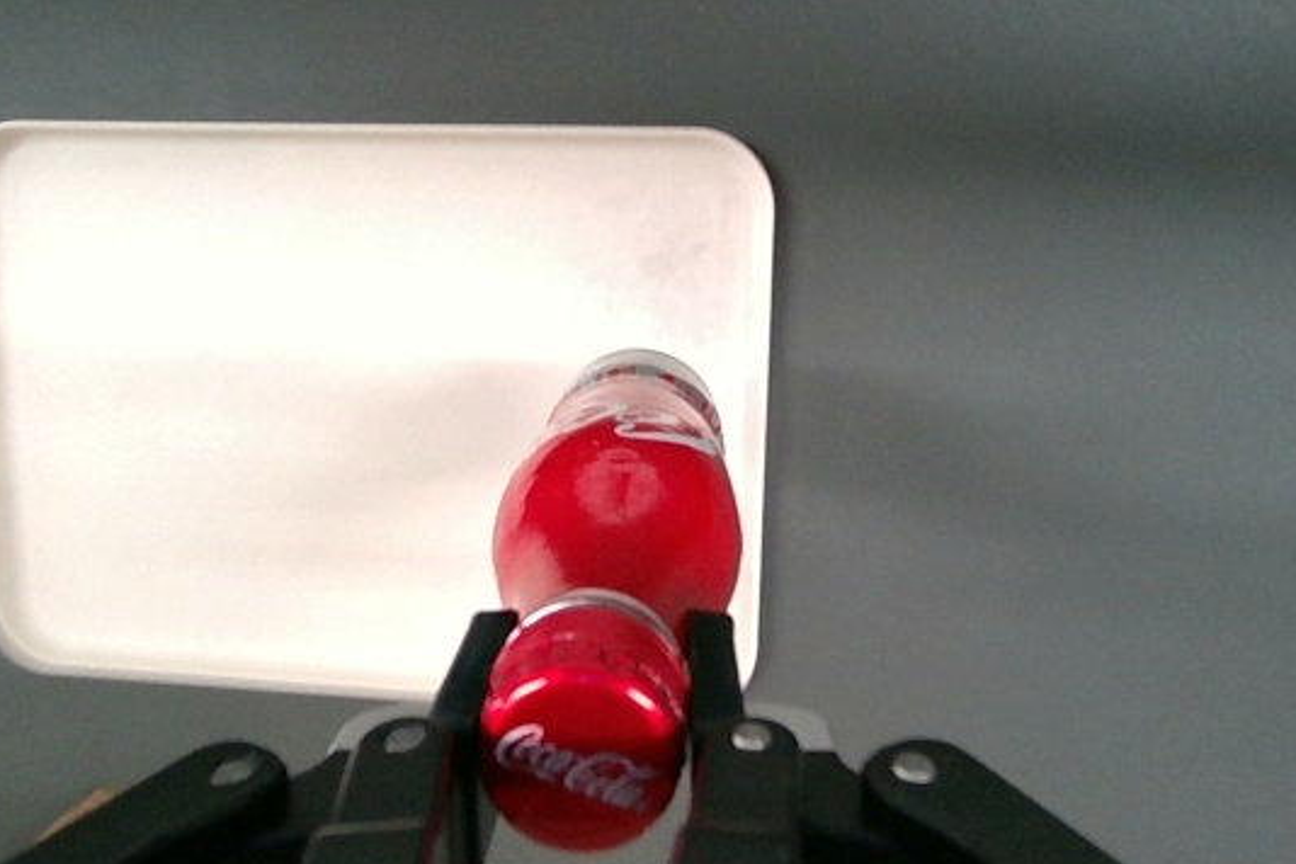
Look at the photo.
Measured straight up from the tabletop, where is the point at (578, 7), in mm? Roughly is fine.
0 millimetres
